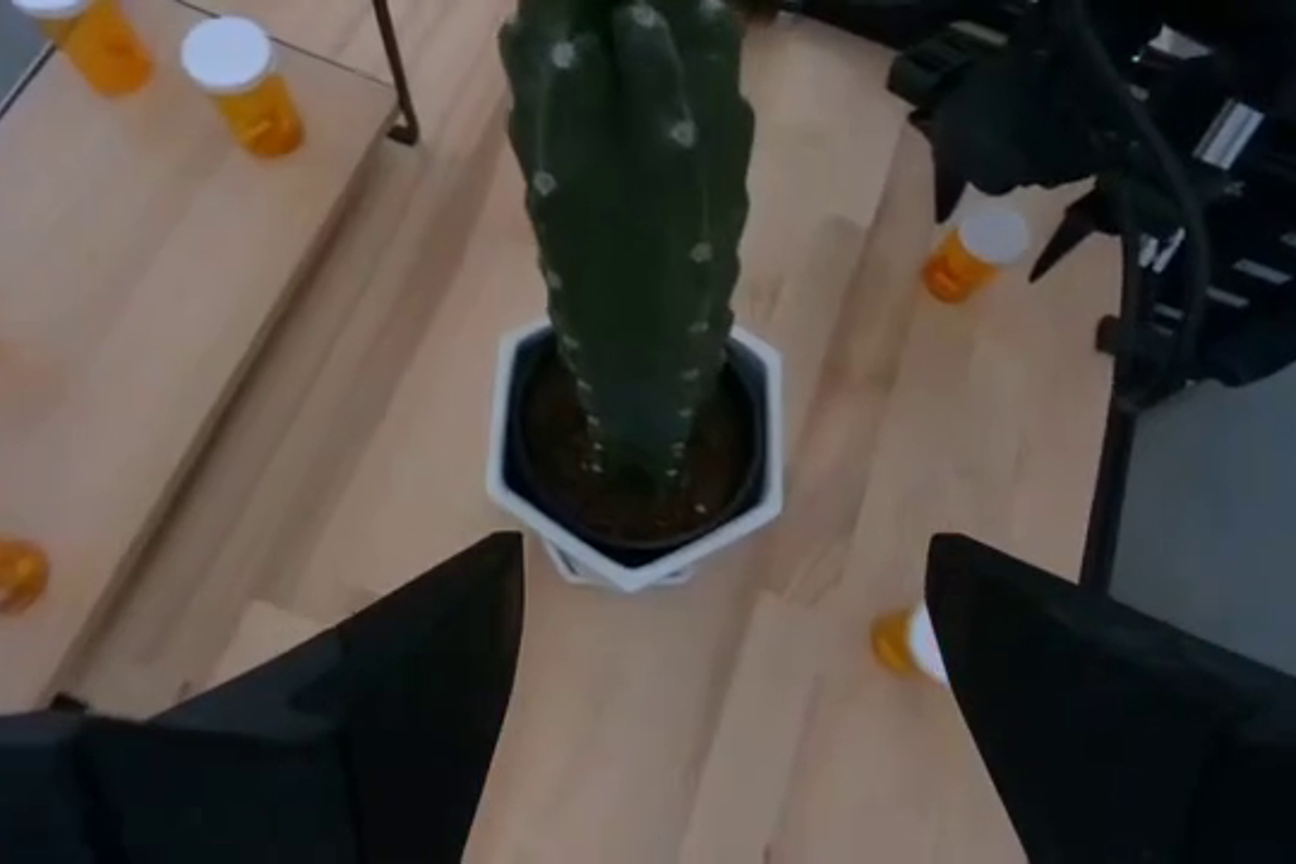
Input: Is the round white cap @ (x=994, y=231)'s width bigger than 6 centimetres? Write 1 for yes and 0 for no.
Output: 0
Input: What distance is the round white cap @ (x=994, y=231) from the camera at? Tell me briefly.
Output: From the viewpoint of this photo, the round white cap @ (x=994, y=231) is 48.9 centimetres away.
